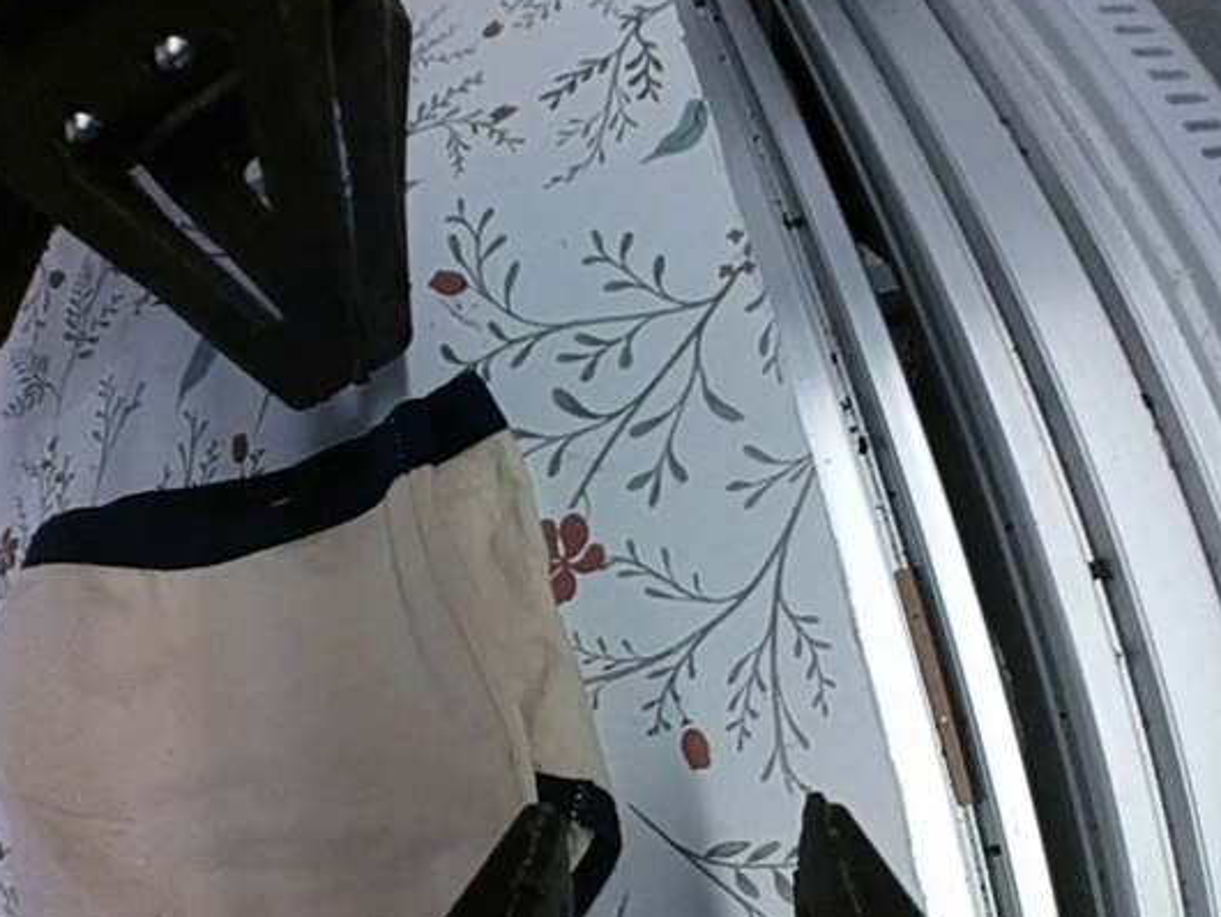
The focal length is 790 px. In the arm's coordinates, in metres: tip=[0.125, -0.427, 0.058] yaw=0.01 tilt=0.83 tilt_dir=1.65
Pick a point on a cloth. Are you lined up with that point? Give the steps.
Cloth: at (277, 699)
Going straight down, the gripper lands at: (708, 806)
Offset right in the image ≈ -0.099 m
Offset up in the image ≈ 0.018 m
Image right, in the arm's axes = (cos(yaw), sin(yaw)) = (cos(0.01), sin(0.01)) = (1.000, 0.010)
Image up, in the arm's axes = (-sin(yaw), cos(yaw)) = (-0.010, 1.000)
Move = offset right × image right + offset up × image up = -0.099 × (1.000, 0.010) + 0.018 × (-0.010, 1.000) = (-0.099, 0.017) m
Goal = tip + move = (0.125, -0.427) + (-0.099, 0.017) = (0.026, -0.410) m
Length of the move = √((-0.099)² + 0.017²) = 0.100 m
Lined up (within 0.02 m)? 0.100 ≥ 0.02, so no
